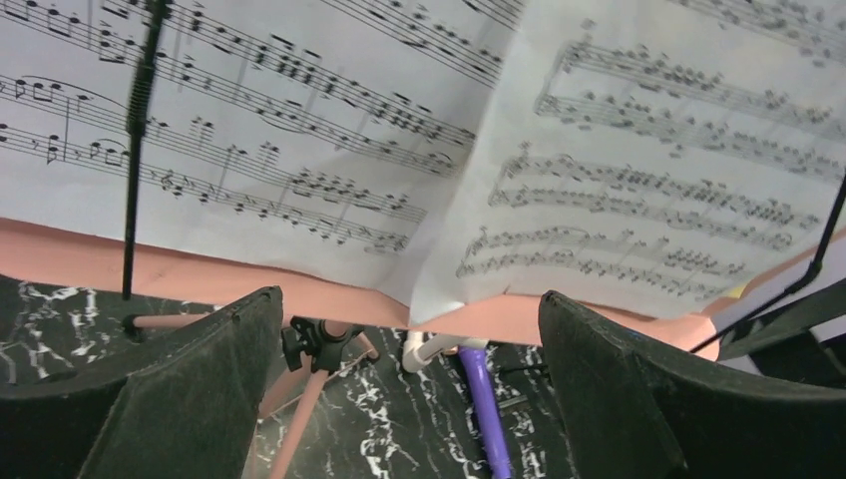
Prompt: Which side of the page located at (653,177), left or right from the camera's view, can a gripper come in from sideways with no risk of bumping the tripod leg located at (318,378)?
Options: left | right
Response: right

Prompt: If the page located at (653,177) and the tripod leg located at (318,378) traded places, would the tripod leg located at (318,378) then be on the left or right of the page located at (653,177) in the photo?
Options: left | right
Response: right

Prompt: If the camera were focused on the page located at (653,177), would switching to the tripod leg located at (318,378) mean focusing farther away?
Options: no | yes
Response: yes

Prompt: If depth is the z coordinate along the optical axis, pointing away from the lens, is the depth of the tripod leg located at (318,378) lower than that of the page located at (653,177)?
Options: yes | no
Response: no

